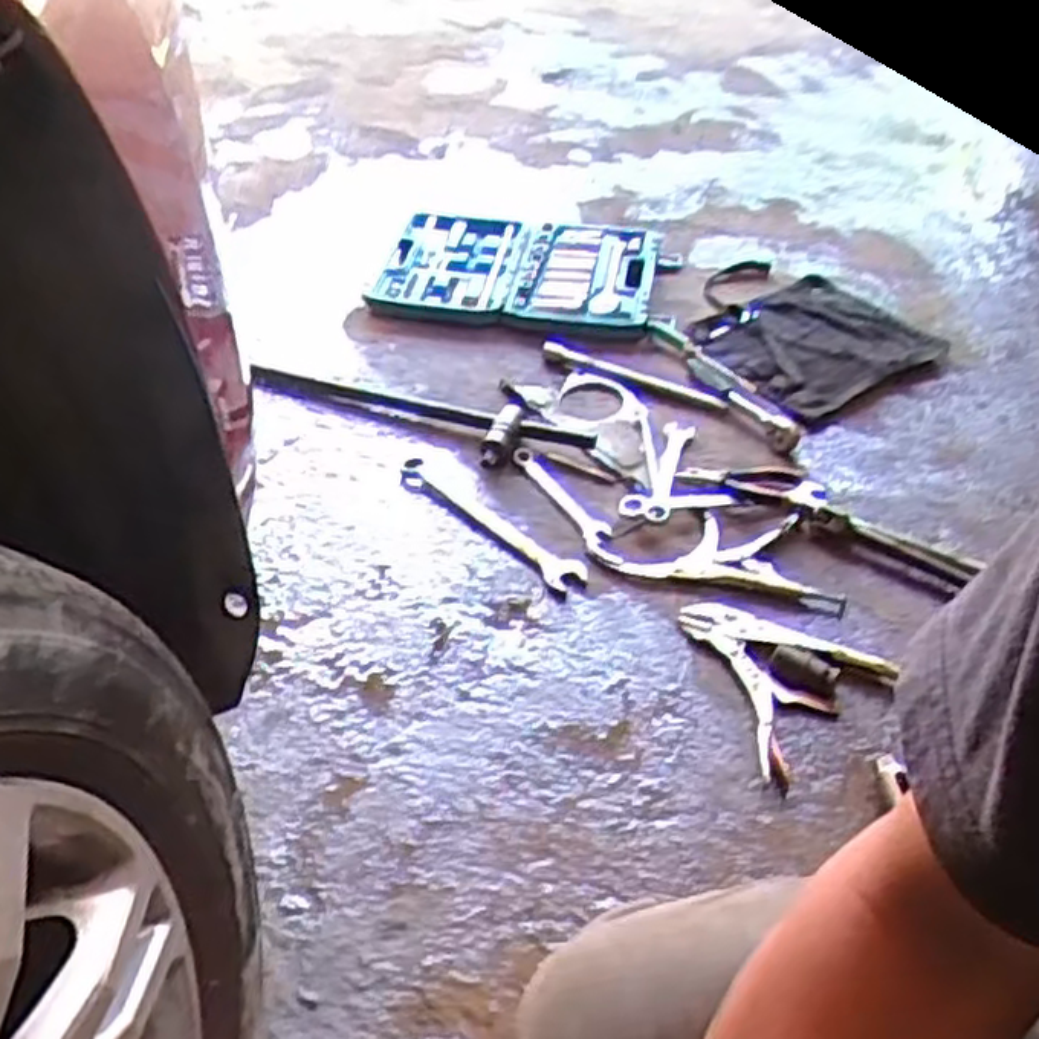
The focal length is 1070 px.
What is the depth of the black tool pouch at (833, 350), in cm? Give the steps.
Edges: (689, 327), (947, 352)
Physical size parallel to the image plane ≈ 33.6 cm
Size in pixels = √((947 - 689)² + (352 - 327)²) = 259 px
Distance = focal length × physical size / size in pixels = 1070 × 33.6 / 259 = 138.8 cm
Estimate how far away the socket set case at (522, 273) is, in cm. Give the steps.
Edges: (394, 248), (679, 269)
Physical size parallel to the image plane ≈ 39.6 cm
Size in pixels = √((679 - 394)² + (269 - 248)²) = 286 px
Distance = focal length × physical size / size in pixels = 1070 × 39.6 / 286 = 148.2 cm
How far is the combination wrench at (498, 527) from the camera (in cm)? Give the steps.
Edges: (400, 468), (584, 587)
Physical size parallel to the image plane ≈ 23.6 cm
Size in pixels = √((584 - 400)² + (587 - 468)²) = 219 px
Distance = focal length × physical size / size in pixels = 1070 × 23.6 / 219 = 115.3 cm
